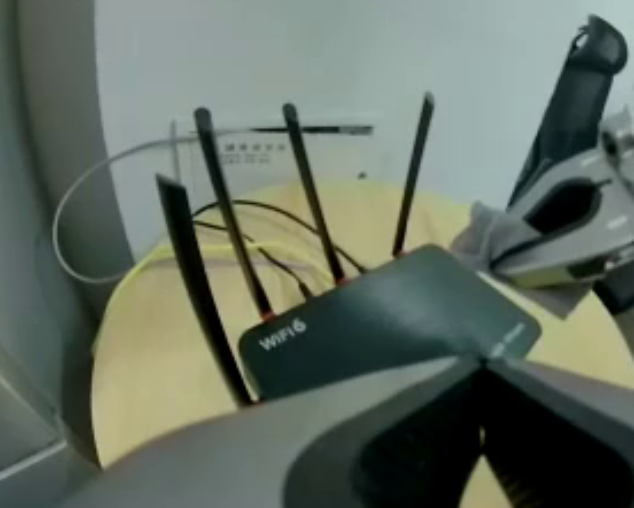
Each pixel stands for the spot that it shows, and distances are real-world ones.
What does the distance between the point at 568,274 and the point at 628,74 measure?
1410 mm

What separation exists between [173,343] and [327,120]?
36.9 centimetres

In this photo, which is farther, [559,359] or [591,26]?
[591,26]

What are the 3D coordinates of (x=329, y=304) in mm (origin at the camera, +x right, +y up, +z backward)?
(11, -46, -333)

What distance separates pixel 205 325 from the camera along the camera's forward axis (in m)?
0.213

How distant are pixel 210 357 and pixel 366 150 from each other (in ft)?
1.316

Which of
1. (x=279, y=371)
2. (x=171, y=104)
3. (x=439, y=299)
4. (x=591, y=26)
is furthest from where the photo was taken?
(x=591, y=26)

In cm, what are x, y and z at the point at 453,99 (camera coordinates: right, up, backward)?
(23.8, 29.0, -57.4)

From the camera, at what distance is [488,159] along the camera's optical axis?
2.299ft

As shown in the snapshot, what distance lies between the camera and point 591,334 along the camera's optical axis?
0.329 m

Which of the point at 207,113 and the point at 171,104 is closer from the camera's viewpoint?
the point at 207,113

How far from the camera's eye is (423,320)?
0.316m

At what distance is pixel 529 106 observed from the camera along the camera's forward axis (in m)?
0.637

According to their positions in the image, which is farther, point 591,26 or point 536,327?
point 591,26

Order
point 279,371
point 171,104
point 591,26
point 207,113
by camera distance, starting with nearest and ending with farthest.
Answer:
point 207,113 < point 279,371 < point 171,104 < point 591,26

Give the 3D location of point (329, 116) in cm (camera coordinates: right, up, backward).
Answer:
(1.0, 21.2, -53.1)

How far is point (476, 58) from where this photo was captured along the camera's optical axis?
527 millimetres

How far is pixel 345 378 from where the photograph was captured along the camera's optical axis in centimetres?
27.8

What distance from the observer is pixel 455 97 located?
0.570 metres

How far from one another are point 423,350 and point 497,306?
0.098 metres

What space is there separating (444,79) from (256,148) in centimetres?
34.0

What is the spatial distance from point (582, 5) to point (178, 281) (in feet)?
3.031

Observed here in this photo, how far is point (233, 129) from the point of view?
0.504m
